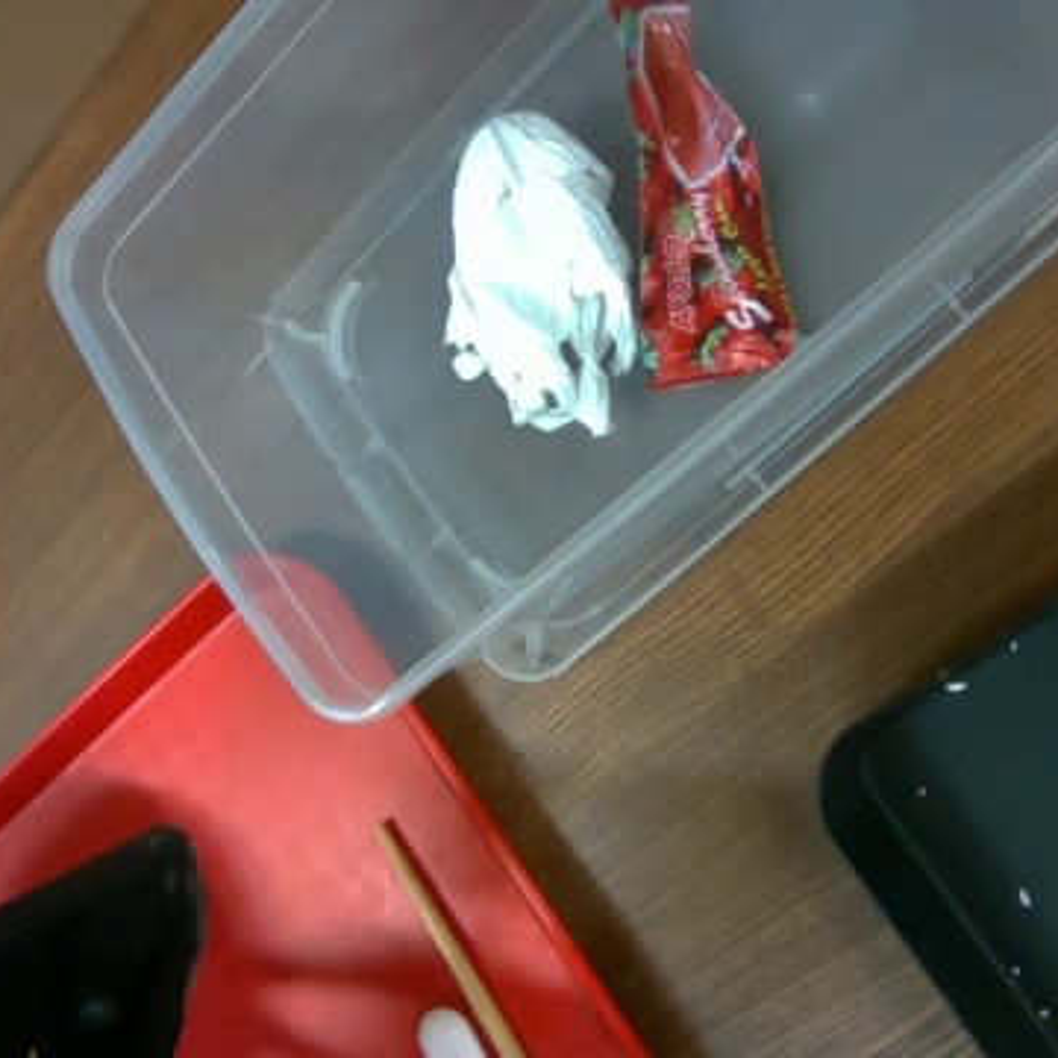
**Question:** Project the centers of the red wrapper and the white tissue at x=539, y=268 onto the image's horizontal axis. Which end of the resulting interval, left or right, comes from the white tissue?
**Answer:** left

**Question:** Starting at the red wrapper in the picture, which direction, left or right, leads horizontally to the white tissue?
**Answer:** left

